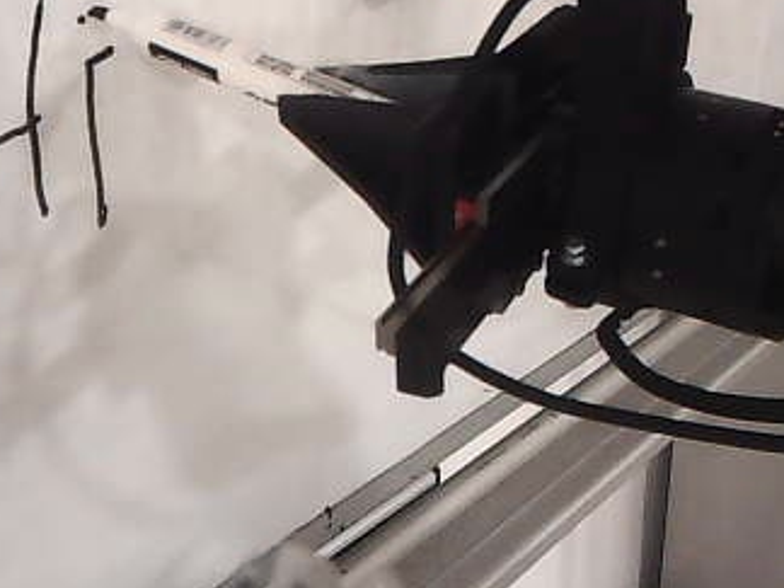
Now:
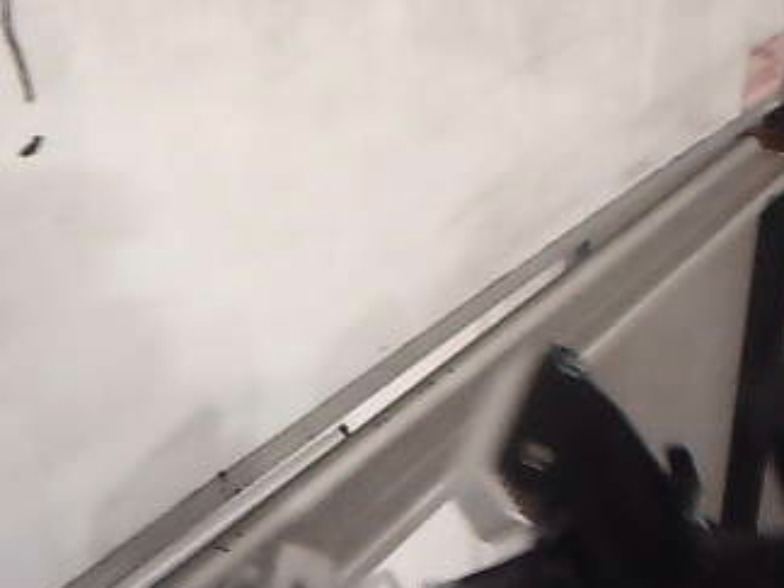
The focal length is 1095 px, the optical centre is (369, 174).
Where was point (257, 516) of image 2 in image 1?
[358, 554]
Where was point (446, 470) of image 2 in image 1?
[549, 516]
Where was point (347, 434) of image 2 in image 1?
[441, 476]
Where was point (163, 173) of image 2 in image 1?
[284, 212]
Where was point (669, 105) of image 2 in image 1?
hidden
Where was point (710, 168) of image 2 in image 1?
out of view
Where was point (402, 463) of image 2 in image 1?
[505, 506]
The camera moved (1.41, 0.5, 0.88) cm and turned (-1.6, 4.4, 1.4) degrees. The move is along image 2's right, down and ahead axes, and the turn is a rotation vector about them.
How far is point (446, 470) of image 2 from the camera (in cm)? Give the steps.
In image 1: (549, 516)
Lens distortion: small
Corrected for the turn = (549, 516) rotated by (1.6, -4.4, -1.4) degrees = (470, 476)
Shift in x = 470 - 446 = 24 px
Pixels from centre = 470 - 369 = 101 px
Depth = (focal length · move right - pixels from centre · move ahead) / shift = (1095 · 1.41 - 101 · 0.88) / 24 = (1543.95 - 88.88) / 24 = 1455.07 / 24 = 60.6 cm
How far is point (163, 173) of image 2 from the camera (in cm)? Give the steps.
In image 1: (284, 212)
Lens distortion: small
Corrected for the turn = (284, 212) rotated by (1.6, -4.4, -1.4) degrees = (199, 185)
Shift in x = 199 - 163 = 36 px
Pixels from centre = 199 - 369 = -170 px
Depth = (focal length · move right - pixels from centre · move ahead) / shift = (1095 · 1.41 - (-170) · 0.88) / 36 = (1543.95 - (-149.6)) / 36 = 1693.55 / 36 = 47.0 cm
